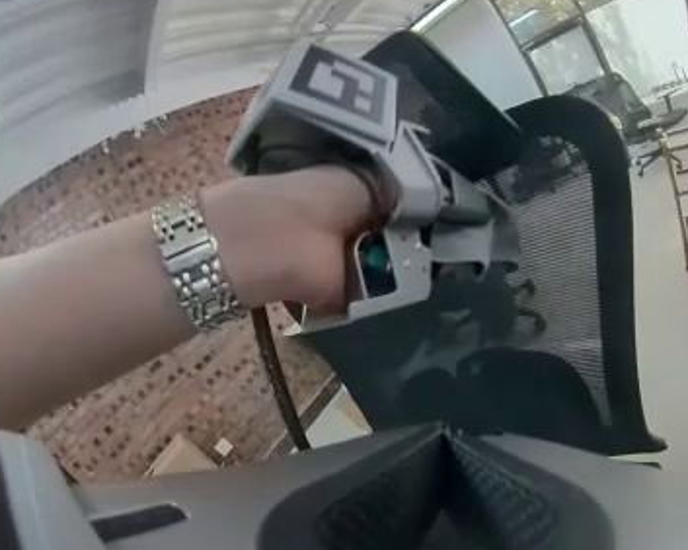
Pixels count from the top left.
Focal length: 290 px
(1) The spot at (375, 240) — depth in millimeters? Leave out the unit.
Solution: 175
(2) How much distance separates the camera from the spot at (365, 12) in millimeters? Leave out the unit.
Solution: 2509
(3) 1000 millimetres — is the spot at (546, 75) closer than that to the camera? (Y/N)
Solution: N
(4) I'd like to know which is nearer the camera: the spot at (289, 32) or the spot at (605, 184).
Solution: spot at (605, 184)
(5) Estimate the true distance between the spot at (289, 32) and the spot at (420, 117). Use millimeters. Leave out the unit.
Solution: 2961
